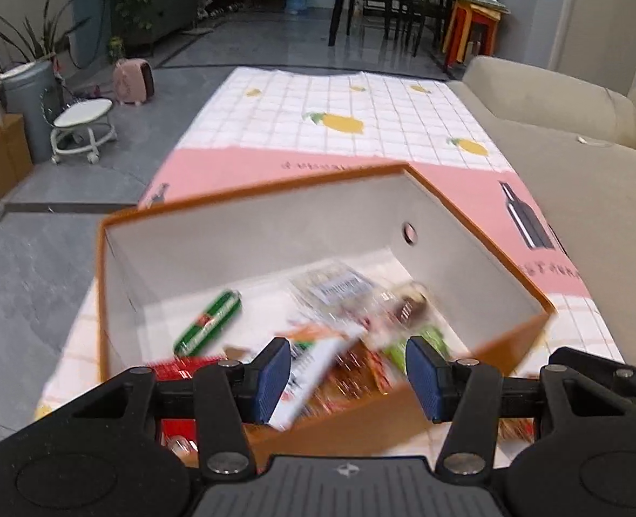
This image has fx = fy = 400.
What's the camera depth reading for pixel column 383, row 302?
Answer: It's about 36.3 centimeters away.
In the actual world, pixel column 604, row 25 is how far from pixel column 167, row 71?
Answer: They're about 290.9 centimeters apart.
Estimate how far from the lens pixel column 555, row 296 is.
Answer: Around 41.4 centimeters.
